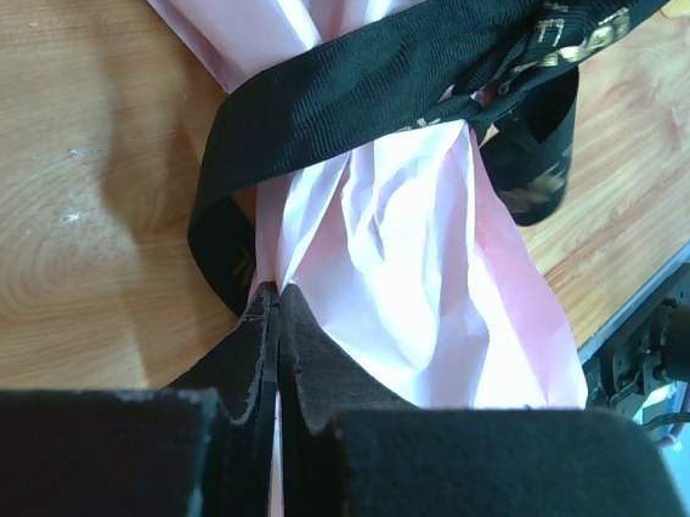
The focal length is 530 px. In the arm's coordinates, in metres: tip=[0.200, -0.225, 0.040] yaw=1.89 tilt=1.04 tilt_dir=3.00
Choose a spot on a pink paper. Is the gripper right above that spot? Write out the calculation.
Pink paper: at (385, 229)
Spot straight below the gripper: (225, 283)
Offset right in the image ≈ 0.018 m
Offset up in the image ≈ 0.018 m
Image right, in the arm's axes = (cos(yaw), sin(yaw)) = (cos(1.89), sin(1.89)) = (-0.314, 0.949)
Image up, in the arm's axes = (-sin(yaw), cos(yaw)) = (-0.949, -0.314)
Move = offset right * image right + offset up * image up = 0.018 * (-0.314, 0.949) + 0.018 * (-0.949, -0.314) = (-0.023, 0.011) m
New position = tip + move = (0.200, -0.225) + (-0.023, 0.011) = (0.177, -0.214) m
Length of the move = sqrt((-0.023)^2 + 0.011^2) = 0.025 m
Lined up (within 0.02 m)? 0.025 >= 0.02, so no
